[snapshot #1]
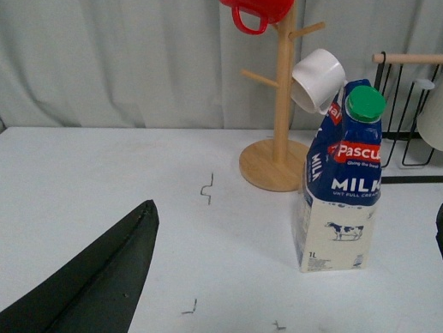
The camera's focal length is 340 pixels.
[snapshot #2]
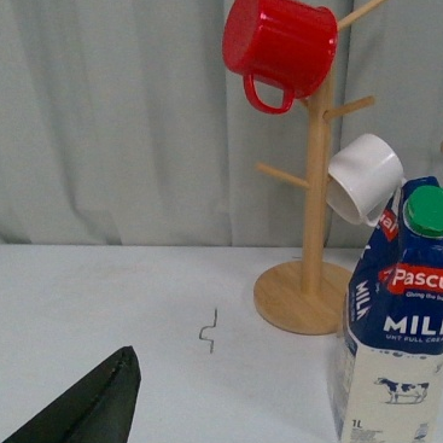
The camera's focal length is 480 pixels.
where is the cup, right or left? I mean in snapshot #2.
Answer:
right
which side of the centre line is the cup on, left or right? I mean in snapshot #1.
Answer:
right
